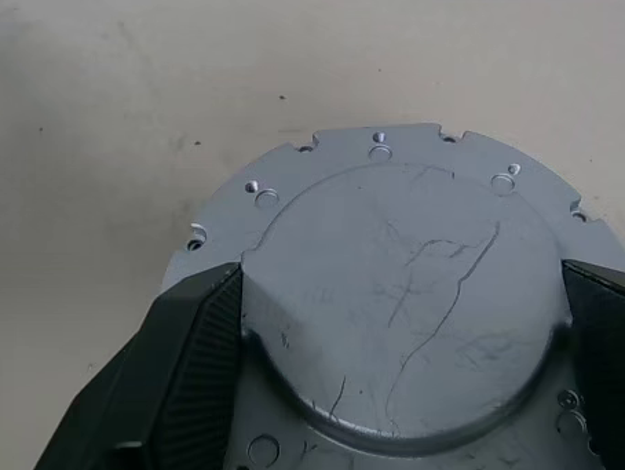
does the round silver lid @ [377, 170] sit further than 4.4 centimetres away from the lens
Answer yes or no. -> yes
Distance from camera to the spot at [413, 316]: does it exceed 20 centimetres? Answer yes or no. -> no
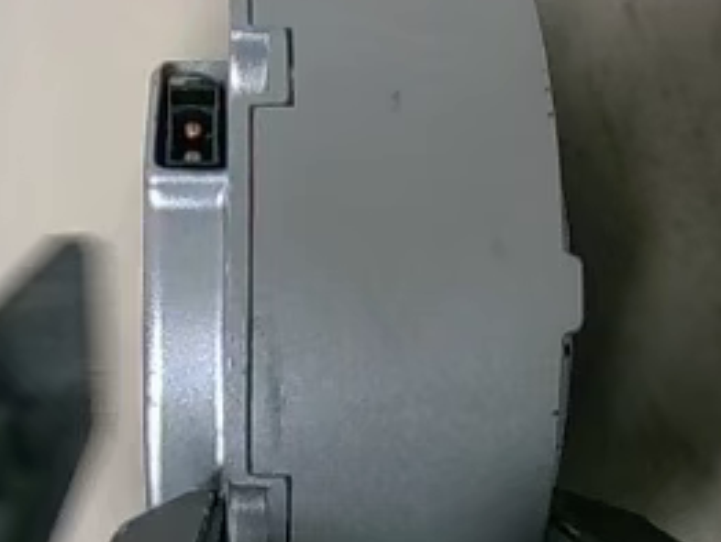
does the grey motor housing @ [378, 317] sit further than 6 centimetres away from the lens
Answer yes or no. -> yes
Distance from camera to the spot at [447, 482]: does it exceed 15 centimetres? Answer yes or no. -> no
